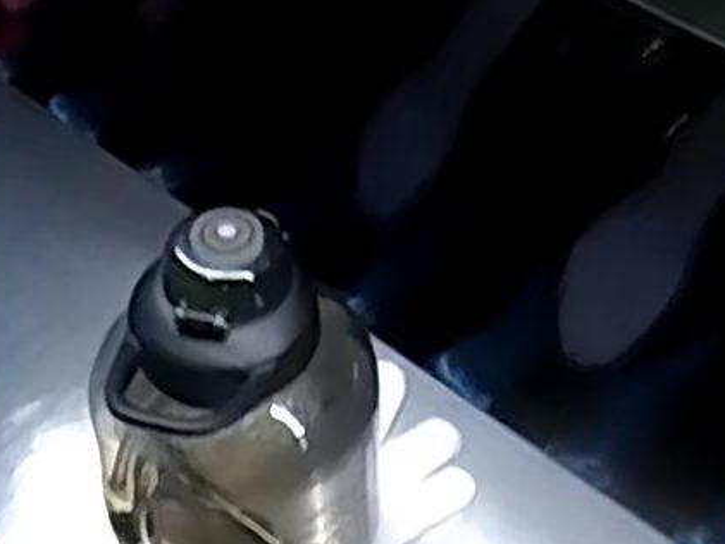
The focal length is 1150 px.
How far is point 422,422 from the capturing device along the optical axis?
649 mm

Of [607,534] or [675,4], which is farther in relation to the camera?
[675,4]

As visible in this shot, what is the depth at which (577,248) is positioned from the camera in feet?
2.478

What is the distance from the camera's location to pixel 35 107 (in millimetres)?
880

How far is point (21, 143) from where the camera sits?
0.868m

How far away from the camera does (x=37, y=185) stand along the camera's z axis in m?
0.859

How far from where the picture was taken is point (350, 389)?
505mm

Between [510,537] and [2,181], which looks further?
[2,181]

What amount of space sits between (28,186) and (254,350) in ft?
1.512

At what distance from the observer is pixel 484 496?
0.628m

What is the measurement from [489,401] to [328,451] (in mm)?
244

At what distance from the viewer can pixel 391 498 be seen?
63.1cm

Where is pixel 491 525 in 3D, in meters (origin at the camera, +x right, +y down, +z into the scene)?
(0.070, 0.139, 0.621)

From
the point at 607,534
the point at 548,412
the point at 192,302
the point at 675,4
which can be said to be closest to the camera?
the point at 192,302

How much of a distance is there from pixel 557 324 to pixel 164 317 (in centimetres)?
35.3

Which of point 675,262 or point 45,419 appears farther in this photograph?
point 675,262

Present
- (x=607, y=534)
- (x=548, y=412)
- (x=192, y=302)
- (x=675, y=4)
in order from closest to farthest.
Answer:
(x=192, y=302), (x=607, y=534), (x=548, y=412), (x=675, y=4)

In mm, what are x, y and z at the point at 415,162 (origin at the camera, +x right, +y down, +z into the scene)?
(39, -78, 834)

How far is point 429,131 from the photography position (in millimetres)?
836

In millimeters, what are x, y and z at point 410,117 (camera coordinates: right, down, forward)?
(36, -112, 847)

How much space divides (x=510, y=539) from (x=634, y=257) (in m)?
0.226

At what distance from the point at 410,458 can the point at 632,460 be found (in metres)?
0.149

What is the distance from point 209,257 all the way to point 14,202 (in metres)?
0.437
